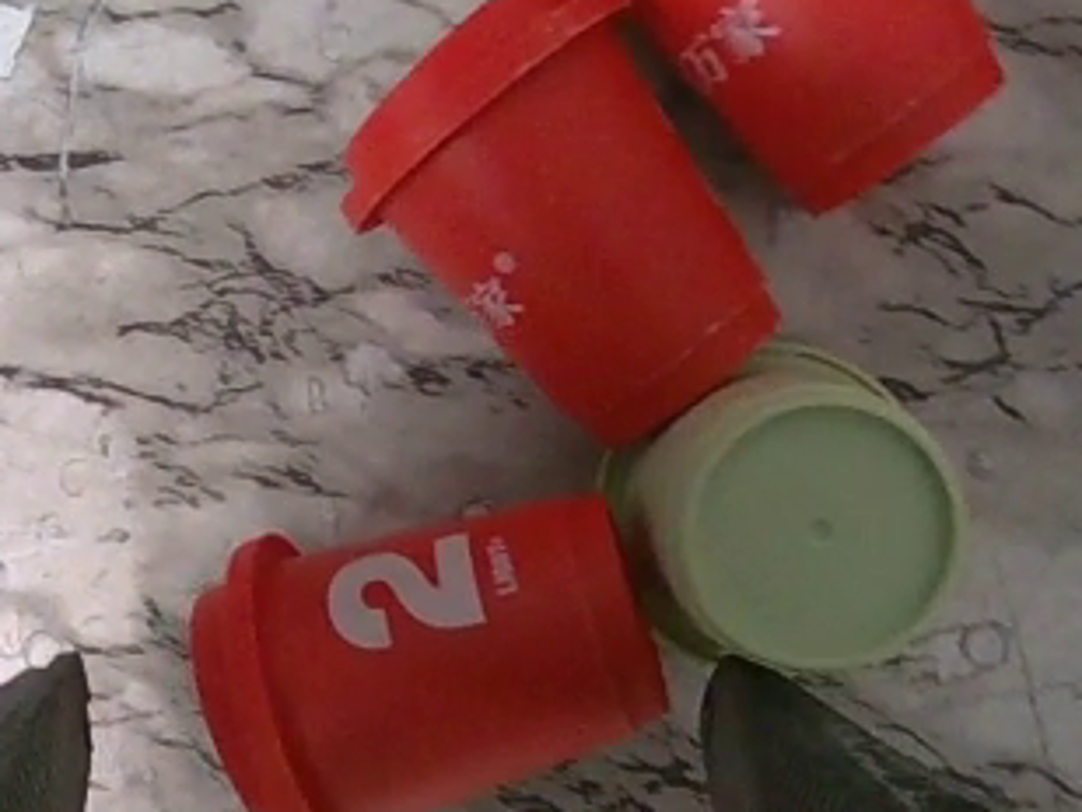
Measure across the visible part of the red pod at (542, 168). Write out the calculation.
Real size: about 4.3 cm
Edge pixels: (430, 56), (737, 362)
Size in the image = sqrt((737 - 430)^2 + (362 - 56)^2) = 433 px
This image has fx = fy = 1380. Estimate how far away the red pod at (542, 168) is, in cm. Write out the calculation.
Depth = focal length * real size / size in the image = 1380 * 4.3 / 433 = 13.7 cm
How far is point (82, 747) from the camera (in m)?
0.145
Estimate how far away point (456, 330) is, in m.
0.166
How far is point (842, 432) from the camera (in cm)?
12.5
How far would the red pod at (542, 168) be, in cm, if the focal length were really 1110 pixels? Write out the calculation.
Depth = focal length * real size / size in the image = 1110 * 4.3 / 433 = 11.0 cm
